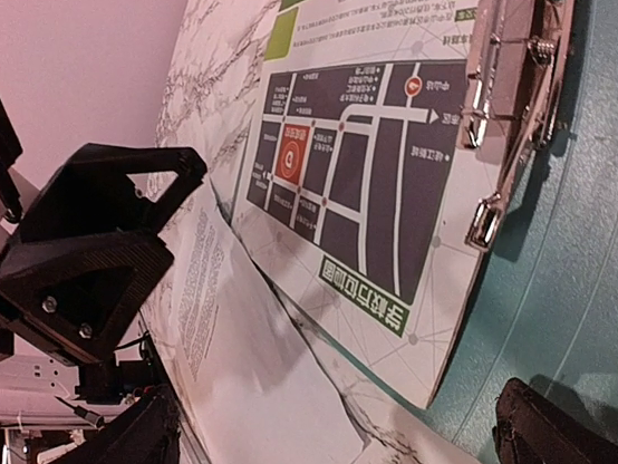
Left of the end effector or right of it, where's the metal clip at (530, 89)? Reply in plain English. From the hand's current position, the metal clip at (530, 89) is to the right.
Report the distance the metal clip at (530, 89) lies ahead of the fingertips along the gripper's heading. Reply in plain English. The axial distance from the jaws to the metal clip at (530, 89) is 44 millimeters.
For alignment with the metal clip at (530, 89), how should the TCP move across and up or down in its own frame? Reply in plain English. The alignment correction needed for the metal clip at (530, 89) in gripper coordinates is 58 millimeters to the right and 79 millimeters up.
